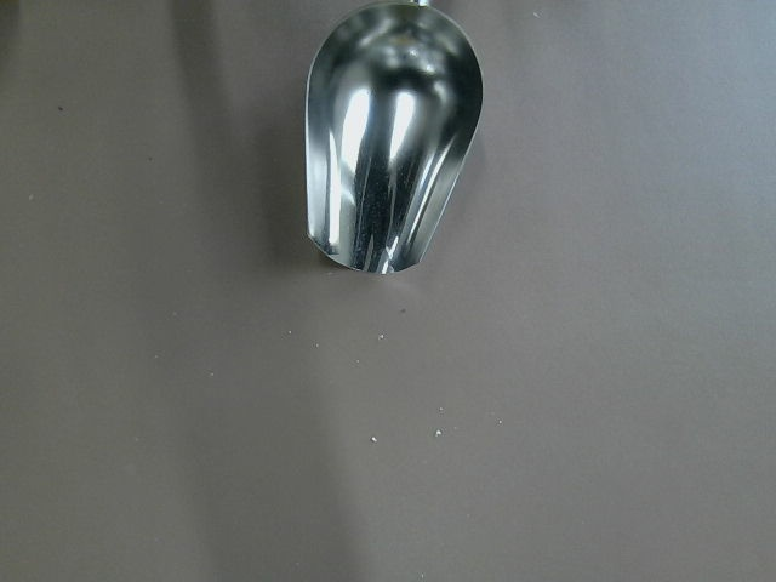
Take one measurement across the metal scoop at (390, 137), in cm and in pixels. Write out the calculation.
Actual size ≈ 9.4 cm
Edge pixels: (306, 137), (473, 137)
Size in the image = 473 - 306 = 167 px
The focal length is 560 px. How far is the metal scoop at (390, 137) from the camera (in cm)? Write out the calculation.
Depth = focal length · actual size / size in the image = 560 · 9.4 / 167 = 31.5 cm
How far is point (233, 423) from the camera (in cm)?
34.5
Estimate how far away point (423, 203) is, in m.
0.32
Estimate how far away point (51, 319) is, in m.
0.35
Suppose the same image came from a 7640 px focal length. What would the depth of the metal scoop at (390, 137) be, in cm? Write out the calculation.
Depth = focal length · actual size / size in the image = 7640 · 9.4 / 167 = 430.0 cm
